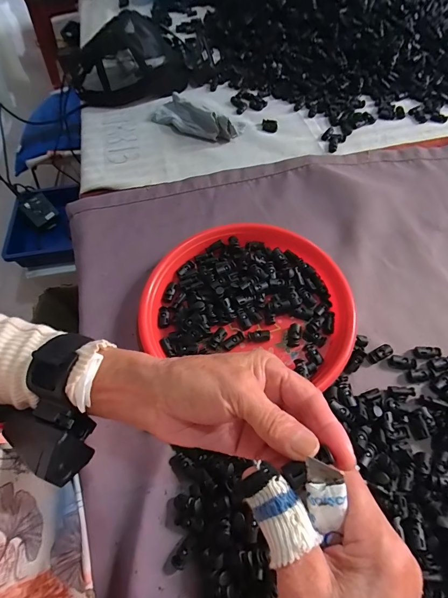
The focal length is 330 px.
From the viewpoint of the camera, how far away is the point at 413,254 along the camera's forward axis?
1.494ft

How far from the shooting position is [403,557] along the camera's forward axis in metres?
0.147

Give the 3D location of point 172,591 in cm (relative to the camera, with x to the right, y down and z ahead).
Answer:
(-4.6, 26.1, 29.1)

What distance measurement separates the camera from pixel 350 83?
2.115 ft

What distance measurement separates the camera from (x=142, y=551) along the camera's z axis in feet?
0.969

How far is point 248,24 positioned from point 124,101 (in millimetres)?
335

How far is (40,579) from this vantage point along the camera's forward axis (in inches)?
9.61

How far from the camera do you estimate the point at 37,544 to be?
243mm

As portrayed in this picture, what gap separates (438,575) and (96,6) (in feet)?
4.804

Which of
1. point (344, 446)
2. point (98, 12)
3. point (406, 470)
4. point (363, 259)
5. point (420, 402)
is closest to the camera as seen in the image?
point (344, 446)

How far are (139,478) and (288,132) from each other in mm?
600

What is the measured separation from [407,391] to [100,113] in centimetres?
73.1

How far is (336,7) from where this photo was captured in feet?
2.174

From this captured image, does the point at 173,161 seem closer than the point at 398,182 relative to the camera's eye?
No

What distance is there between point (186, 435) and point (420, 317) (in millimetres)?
348

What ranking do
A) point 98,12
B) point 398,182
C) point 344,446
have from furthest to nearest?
point 98,12
point 398,182
point 344,446

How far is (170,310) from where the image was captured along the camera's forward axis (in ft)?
1.380

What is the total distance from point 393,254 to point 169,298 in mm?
316

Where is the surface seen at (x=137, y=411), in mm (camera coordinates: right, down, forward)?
(-57, 74, 214)

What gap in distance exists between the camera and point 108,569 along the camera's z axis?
0.301 meters

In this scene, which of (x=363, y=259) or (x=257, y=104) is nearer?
(x=363, y=259)

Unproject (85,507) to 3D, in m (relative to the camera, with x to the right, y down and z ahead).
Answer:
(-0.139, 0.209, 0.325)

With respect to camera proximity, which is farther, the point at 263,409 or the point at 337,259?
the point at 337,259
